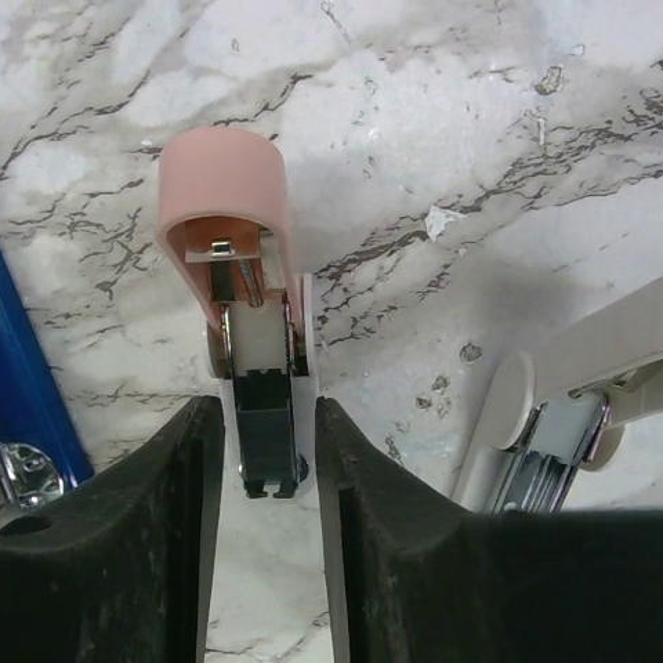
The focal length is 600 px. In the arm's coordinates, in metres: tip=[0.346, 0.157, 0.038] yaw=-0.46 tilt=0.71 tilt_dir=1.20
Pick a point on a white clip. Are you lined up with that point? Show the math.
White clip: pixel (654, 347)
Going straight down, the gripper lands at: (268, 409)
Error right in the image ≈ 0.071 m
Error up in the image ≈ 0.023 m
Image right, in the arm's axes = (cos(yaw), sin(yaw)) = (cos(-0.46), sin(-0.46)) = (0.896, -0.444)
Image up, in the arm's axes = (-sin(yaw), cos(yaw)) = (0.444, 0.896)
Move = error right × image right + error up × image up = 0.071 × (0.896, -0.444) + 0.023 × (0.444, 0.896) = (0.074, -0.011) m
Goal = tip + move = (0.346, 0.157) + (0.074, -0.011) = (0.420, 0.146) m
Length of the move = √(0.074² + (-0.011)²) = 0.075 m
Lined up (within 0.02 m)? 0.075 ≥ 0.02, so no
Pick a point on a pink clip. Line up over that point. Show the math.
Pink clip: pixel (225, 180)
Going straight down, the gripper lands at: (268, 409)
Error right in the image ≈ 0.001 m
Error up in the image ≈ 0.051 m
Image right, in the arm's axes = (cos(yaw), sin(yaw)) = (cos(-0.46), sin(-0.46)) = (0.896, -0.444)
Image up, in the arm's axes = (-sin(yaw), cos(yaw)) = (0.444, 0.896)
Move = error right × image right + error up × image up = 0.001 × (0.896, -0.444) + 0.051 × (0.444, 0.896) = (0.024, 0.045) m
Goal = tip + move = (0.346, 0.157) + (0.024, 0.045) = (0.370, 0.202) m
Length of the move = √(0.024² + 0.045²) = 0.051 m
Lined up already (within 0.02 m)? 0.051 ≥ 0.02, so no
